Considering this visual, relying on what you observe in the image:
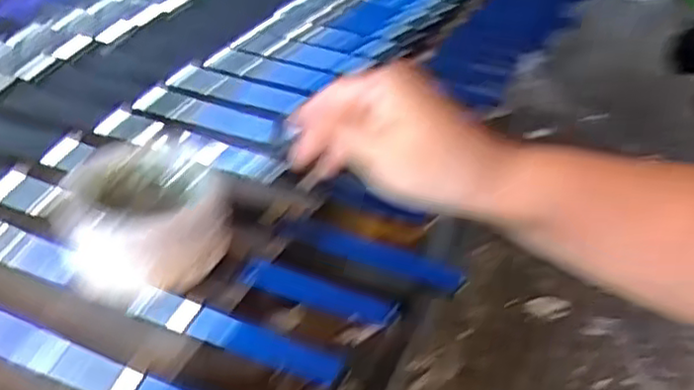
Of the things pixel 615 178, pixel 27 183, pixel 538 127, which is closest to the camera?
pixel 615 178

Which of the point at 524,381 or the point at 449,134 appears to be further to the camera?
the point at 524,381

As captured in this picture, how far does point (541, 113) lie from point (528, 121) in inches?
3.00

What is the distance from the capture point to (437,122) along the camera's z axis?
1.136ft

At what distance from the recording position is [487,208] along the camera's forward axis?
355 millimetres

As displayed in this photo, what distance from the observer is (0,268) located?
1.257 ft

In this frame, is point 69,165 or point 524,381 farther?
point 524,381

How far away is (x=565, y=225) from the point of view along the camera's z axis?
0.364 m

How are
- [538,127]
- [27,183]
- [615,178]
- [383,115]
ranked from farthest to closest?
[538,127], [27,183], [615,178], [383,115]

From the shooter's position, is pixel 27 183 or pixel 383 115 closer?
pixel 383 115

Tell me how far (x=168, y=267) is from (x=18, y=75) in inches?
12.82

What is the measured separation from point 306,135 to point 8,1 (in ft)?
1.684

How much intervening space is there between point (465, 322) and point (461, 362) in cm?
14.5

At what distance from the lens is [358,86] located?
35.1 cm

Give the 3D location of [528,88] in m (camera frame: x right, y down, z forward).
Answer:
(0.526, -0.308, 1.957)

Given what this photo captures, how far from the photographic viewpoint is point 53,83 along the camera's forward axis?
57.7cm

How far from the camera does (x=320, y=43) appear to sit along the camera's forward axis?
0.662m

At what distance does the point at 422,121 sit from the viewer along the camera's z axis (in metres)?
0.343

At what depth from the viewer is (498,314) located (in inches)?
58.31

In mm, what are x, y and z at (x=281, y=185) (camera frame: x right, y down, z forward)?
(-45, -6, 461)

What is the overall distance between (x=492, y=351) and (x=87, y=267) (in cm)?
113.8

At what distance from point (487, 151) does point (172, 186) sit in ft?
0.582

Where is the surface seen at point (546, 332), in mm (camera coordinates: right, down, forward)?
(422, 290, 1430)
